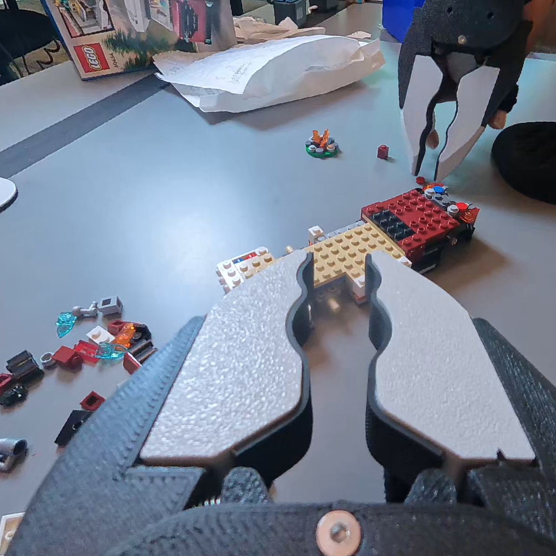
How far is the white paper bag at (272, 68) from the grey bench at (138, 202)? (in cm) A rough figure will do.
approximately 21 cm

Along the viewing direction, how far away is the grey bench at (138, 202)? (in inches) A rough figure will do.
approximately 13 in

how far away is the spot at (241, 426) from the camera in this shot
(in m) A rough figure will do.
approximately 0.07 m

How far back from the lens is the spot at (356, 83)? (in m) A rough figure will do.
approximately 0.49 m

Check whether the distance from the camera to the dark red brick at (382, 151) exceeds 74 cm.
no

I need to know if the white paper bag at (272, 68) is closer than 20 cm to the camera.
no

